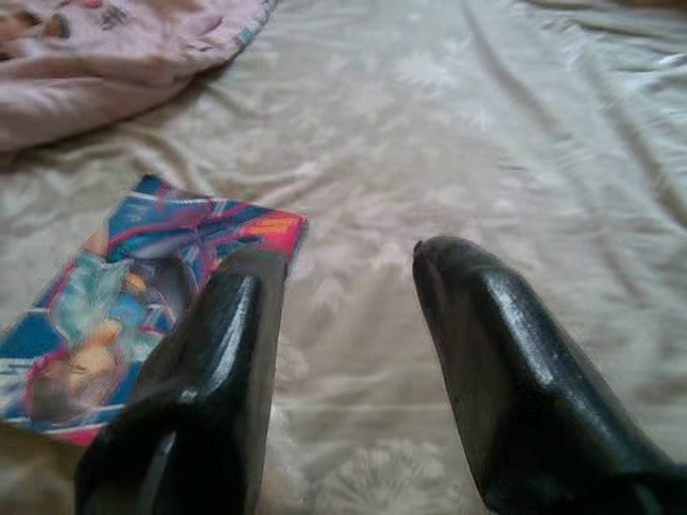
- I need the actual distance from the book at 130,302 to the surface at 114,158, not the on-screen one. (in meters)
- 0.179m
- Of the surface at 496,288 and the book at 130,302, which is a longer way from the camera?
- the book at 130,302
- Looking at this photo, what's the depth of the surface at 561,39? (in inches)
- 25.0in
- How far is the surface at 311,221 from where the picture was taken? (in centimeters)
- 37.1cm
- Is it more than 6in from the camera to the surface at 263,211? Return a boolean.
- true
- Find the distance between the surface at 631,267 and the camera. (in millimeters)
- 359mm
